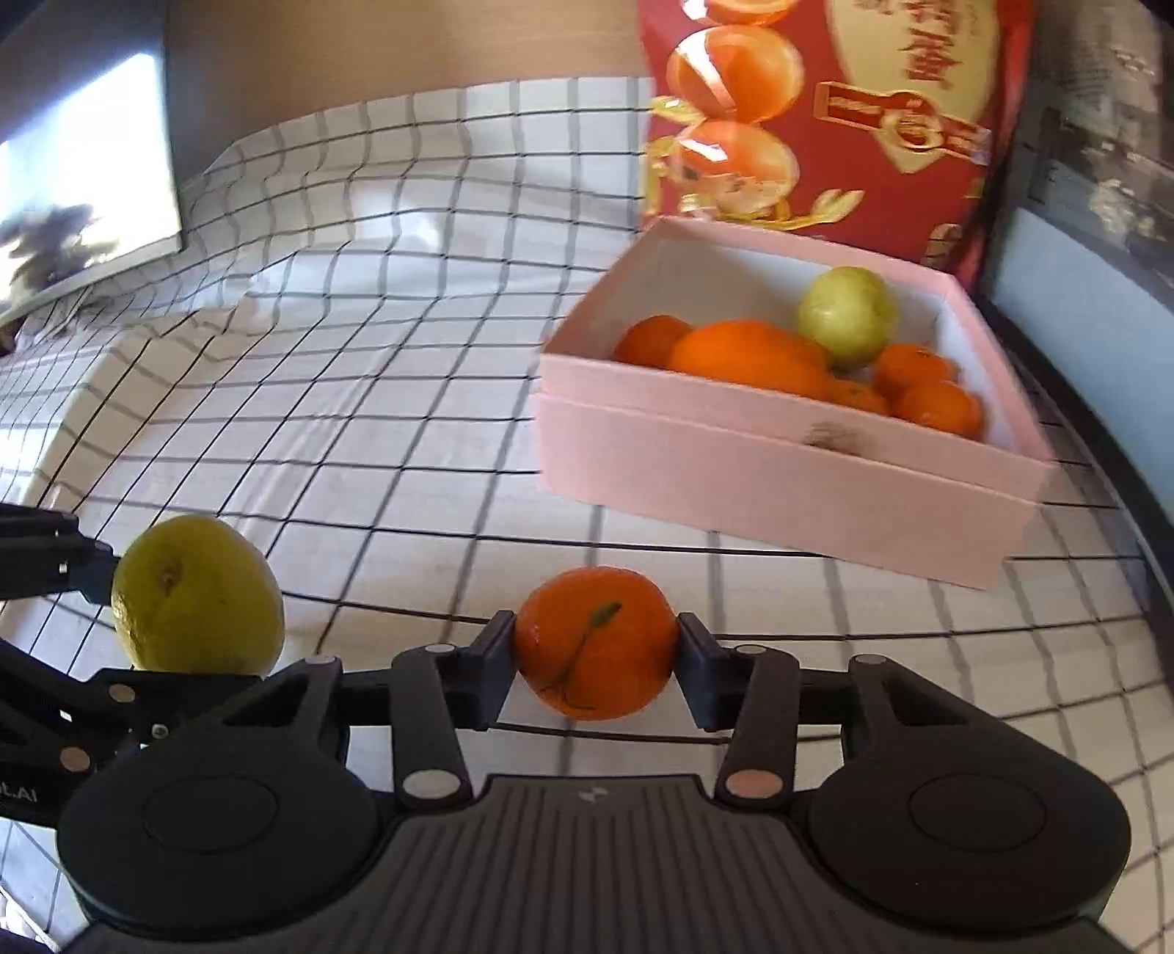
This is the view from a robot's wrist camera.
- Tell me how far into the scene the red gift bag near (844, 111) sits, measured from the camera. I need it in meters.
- 0.246 m
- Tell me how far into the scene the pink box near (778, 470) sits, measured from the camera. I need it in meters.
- 0.185 m
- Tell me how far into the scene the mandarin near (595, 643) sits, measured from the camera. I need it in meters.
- 0.111 m
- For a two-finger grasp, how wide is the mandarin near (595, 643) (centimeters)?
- 3.5 cm
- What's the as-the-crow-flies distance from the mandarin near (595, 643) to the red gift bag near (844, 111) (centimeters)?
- 33.3 cm
